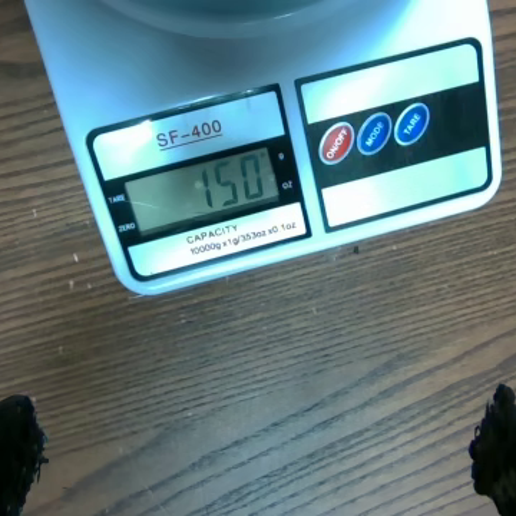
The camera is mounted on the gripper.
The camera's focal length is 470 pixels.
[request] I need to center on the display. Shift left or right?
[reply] left
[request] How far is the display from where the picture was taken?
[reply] 16.6 cm
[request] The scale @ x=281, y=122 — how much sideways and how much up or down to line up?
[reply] 0.5 cm right; 4.4 cm up
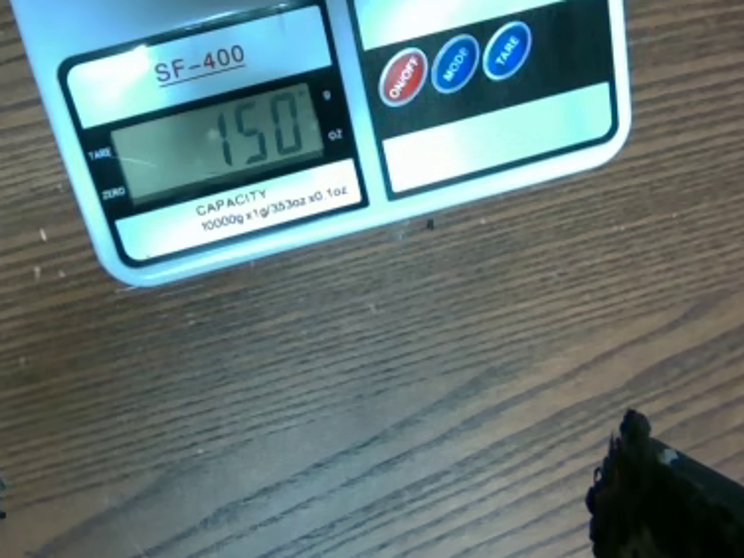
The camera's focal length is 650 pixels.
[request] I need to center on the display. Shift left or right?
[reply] left
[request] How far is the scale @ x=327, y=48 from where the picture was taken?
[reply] 16.2 cm
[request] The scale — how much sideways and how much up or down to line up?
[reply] 0.5 cm right; 4.4 cm up
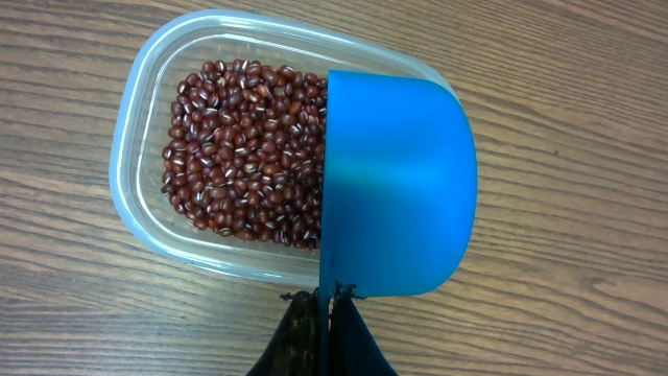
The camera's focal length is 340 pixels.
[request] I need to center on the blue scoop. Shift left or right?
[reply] right
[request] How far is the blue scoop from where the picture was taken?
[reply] 11.9 cm
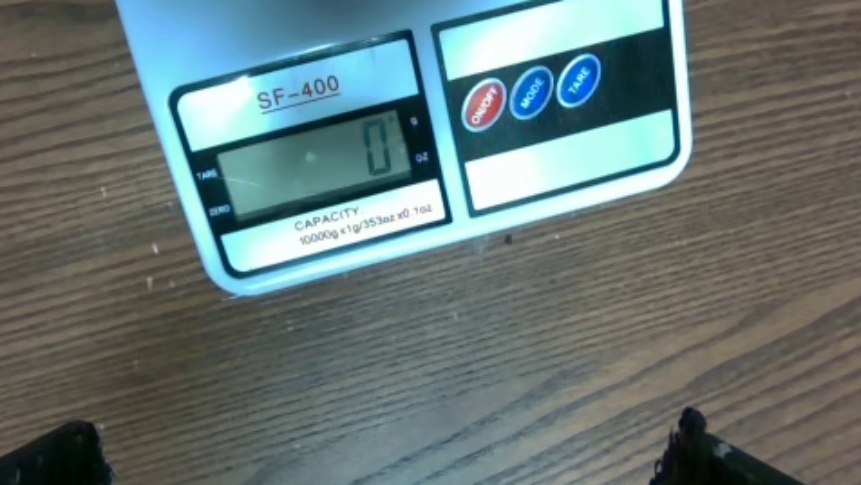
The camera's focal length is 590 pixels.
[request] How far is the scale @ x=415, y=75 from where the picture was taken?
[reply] 16.2 cm
